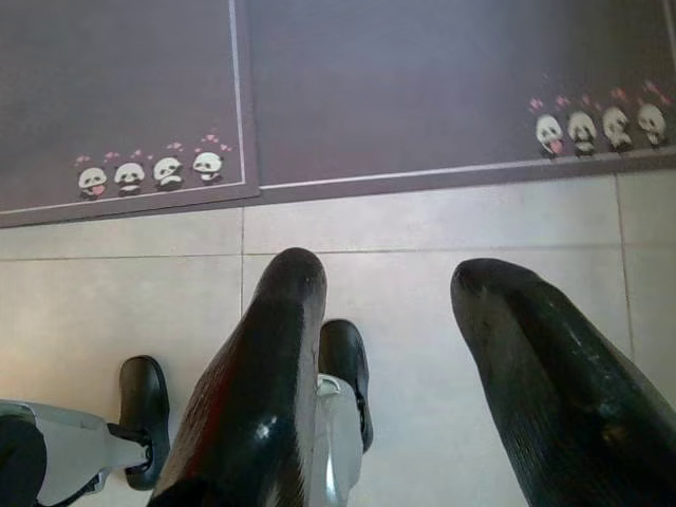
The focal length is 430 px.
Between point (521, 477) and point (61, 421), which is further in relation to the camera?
point (61, 421)

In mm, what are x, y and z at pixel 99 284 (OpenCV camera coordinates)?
(-387, 58, 690)

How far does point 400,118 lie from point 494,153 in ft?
0.510

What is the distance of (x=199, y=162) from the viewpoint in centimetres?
69.1

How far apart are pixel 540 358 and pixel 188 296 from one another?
2.198ft

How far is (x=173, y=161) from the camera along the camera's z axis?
0.695m

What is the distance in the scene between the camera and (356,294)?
65.6 cm

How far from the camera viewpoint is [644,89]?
647 millimetres

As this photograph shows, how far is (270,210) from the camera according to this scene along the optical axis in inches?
26.74

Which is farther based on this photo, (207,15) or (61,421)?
(207,15)

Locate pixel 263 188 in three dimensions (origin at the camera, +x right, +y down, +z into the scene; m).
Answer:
(-0.119, -0.096, 0.681)

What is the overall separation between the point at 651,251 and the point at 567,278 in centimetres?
12.8

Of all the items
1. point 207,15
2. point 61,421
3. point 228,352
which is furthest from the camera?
point 207,15

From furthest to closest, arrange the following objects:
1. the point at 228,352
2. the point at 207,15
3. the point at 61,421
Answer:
the point at 207,15, the point at 61,421, the point at 228,352

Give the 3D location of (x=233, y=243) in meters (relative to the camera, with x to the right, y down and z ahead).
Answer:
(-0.165, -0.008, 0.679)

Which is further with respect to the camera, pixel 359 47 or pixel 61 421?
pixel 359 47

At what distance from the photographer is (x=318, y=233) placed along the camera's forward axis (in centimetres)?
67.0

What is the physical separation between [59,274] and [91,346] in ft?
0.436

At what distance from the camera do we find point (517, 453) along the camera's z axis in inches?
2.91

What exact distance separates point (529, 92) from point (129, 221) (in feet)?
2.202

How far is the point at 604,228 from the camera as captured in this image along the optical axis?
63.7 centimetres

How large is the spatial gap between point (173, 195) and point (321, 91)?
0.293 m

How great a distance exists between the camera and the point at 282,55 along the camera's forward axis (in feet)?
2.300
